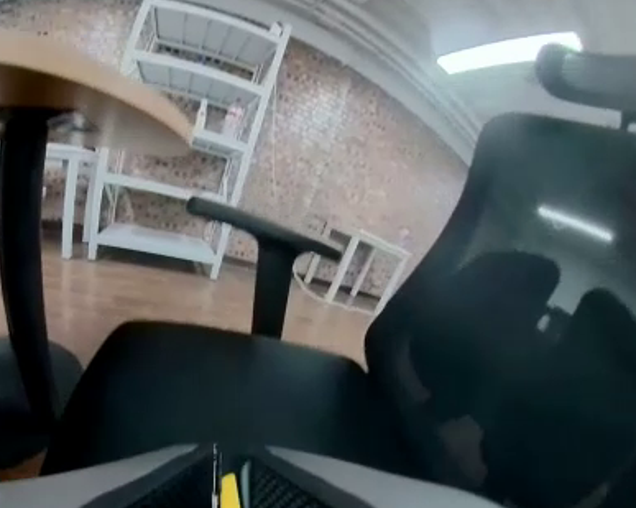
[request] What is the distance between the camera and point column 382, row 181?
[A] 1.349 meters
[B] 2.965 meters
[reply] [B]
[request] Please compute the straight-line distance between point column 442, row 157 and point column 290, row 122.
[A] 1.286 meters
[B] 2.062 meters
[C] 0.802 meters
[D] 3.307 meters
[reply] [B]
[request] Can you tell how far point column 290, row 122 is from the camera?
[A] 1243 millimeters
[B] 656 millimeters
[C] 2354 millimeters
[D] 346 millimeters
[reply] [C]
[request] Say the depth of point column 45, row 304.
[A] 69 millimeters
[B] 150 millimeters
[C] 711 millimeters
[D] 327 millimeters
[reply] [C]
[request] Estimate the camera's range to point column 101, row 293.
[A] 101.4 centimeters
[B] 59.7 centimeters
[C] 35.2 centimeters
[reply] [A]
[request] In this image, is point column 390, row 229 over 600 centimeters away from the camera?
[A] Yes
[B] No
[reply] [B]
